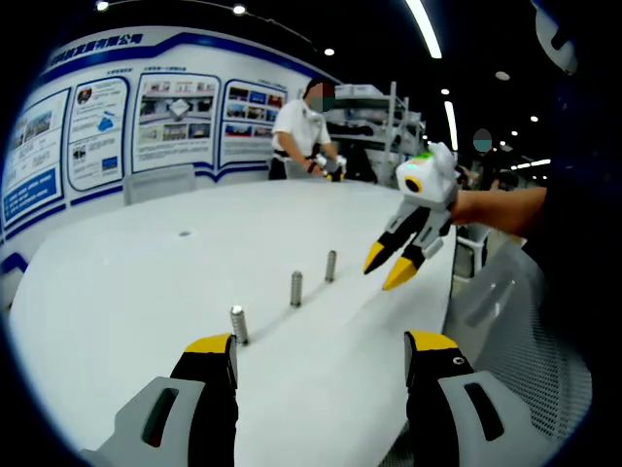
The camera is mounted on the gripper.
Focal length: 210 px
1. Report the depth value at the person at (302, 136). Use centimetres.
144.8 cm.
2. Could you estimate how far the spot at (305, 330) is from the camera in centimetres?
26.1 cm.
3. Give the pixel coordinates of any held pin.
I can't find the held pin in this picture.
